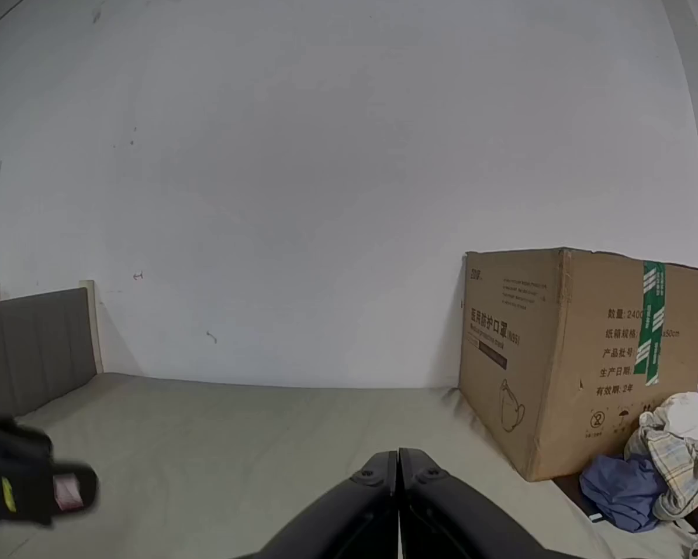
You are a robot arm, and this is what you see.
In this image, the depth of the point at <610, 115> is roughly 106.7 cm.
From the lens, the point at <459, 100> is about 110.5 cm away.
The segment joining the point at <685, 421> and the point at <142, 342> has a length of 174.6 cm.
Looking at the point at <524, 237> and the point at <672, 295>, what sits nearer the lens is the point at <672, 295>.
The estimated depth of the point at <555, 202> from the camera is 110.8 cm.
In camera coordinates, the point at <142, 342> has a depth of 120.0 cm.
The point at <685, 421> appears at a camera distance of 39.7 cm.
